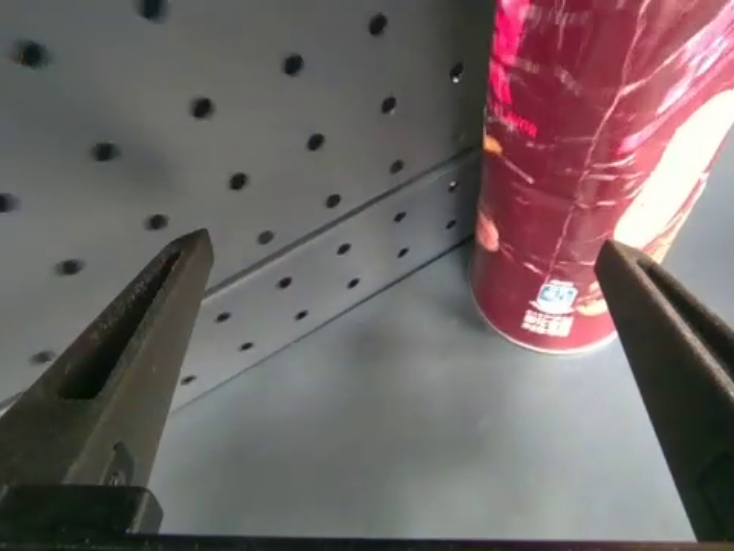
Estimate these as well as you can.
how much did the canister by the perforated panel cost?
i can't tell what it cost from the photo.

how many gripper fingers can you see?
there are two gripper fingers in view.

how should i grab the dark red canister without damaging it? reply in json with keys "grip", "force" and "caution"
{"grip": "close around opposite sides of the round body", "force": "gentle but firm", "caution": "don't squeeze hard, the side could dent, and keep clear of the perforated panel next to it"}

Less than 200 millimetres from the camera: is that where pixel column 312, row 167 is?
Yes.

